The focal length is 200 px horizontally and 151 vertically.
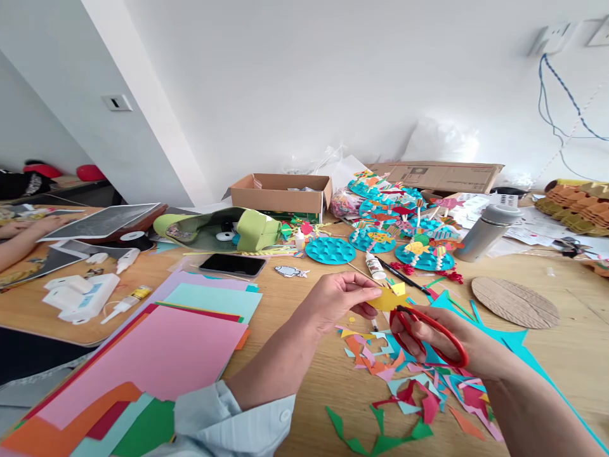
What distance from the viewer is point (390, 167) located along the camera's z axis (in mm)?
908

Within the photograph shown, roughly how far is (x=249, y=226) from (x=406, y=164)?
809 millimetres

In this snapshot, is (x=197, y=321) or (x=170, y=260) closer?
(x=197, y=321)

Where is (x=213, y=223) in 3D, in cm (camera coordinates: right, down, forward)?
(-31.0, -2.2, 68.4)

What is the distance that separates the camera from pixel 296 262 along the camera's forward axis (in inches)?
22.24

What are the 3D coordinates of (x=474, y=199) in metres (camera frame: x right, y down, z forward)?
(0.732, -0.166, 0.839)

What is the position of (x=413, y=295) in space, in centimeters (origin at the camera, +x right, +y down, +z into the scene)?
(24.8, 20.1, 44.8)

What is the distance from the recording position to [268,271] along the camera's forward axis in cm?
53.1

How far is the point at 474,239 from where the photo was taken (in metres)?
0.500

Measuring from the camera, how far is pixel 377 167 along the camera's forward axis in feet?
3.112

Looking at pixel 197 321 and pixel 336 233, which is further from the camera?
pixel 336 233

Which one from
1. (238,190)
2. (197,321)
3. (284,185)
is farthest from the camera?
(284,185)

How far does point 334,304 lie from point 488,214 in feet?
1.582

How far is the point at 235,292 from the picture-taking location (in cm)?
46.6

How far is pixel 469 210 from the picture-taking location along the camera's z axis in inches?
30.30

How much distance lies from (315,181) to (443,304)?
0.662m

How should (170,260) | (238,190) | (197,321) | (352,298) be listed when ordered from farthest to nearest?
(238,190), (170,260), (197,321), (352,298)

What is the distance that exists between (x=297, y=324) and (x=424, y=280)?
0.398 meters

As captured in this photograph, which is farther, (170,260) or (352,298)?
(170,260)

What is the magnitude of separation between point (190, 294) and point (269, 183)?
589 millimetres

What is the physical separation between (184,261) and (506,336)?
0.767m

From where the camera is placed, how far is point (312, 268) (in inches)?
21.15

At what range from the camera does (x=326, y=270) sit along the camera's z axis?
529mm
